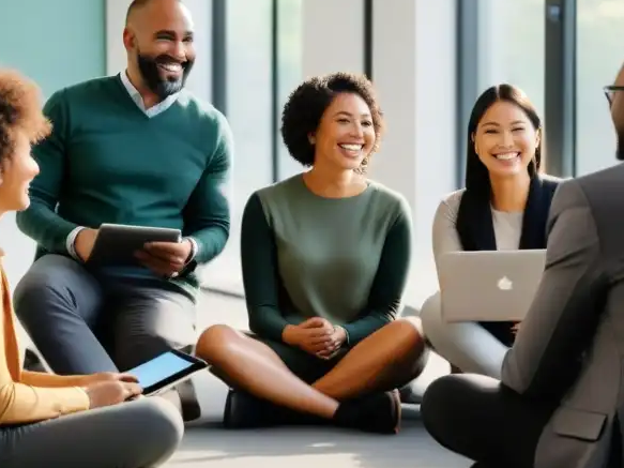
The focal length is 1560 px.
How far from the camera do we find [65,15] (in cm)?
1227

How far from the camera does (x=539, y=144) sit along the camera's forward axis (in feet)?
17.1

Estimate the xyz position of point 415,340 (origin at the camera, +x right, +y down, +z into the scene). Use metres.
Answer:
(0.35, 0.36, 5.23)

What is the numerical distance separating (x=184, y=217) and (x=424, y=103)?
3149mm

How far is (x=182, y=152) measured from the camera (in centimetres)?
563

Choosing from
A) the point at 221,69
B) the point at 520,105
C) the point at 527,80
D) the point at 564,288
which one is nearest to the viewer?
the point at 564,288

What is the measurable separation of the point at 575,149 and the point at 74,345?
3.53m

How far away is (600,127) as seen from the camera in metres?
7.77

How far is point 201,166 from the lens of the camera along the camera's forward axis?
569 cm

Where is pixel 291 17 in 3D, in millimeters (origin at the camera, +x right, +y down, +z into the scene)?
(-141, -1503, 10819)

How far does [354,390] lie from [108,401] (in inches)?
60.2

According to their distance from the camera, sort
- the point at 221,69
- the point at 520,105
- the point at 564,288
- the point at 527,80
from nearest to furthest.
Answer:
the point at 564,288 → the point at 520,105 → the point at 527,80 → the point at 221,69

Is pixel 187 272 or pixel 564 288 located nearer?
pixel 564 288

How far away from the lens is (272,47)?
1110cm

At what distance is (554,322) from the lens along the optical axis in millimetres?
3478

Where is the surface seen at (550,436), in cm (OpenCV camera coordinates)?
(55, 47, 358)

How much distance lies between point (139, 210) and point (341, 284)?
2.58 ft

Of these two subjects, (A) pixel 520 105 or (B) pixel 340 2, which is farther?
(B) pixel 340 2

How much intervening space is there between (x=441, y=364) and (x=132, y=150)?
2097mm

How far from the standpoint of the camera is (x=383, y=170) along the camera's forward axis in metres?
8.96

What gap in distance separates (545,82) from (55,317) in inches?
141

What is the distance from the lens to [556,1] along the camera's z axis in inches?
308
